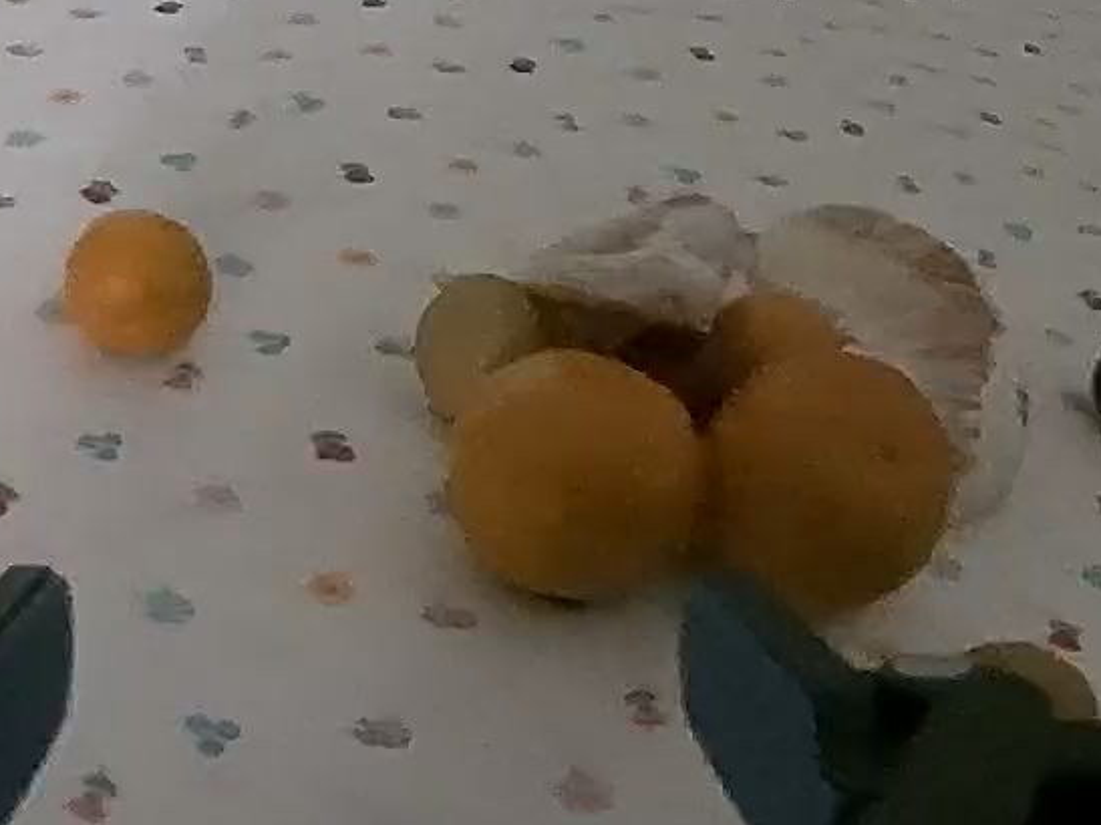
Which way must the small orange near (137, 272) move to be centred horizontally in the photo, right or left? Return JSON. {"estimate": "right"}
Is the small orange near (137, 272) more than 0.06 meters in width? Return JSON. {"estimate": false}
